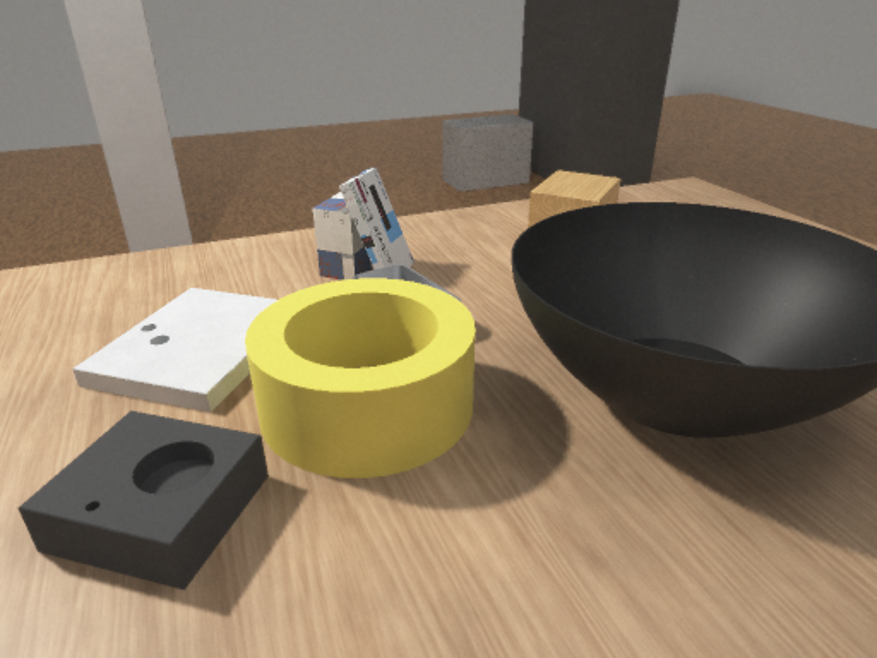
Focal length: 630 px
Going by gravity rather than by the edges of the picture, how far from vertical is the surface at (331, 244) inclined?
0 deg
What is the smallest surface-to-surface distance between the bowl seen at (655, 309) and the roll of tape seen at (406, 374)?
2.5 cm
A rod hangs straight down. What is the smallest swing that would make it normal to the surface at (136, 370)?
2 deg
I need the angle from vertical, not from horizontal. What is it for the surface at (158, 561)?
0 deg
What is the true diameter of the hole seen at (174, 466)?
3.2 cm
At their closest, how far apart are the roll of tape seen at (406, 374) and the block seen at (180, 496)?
1.1 cm
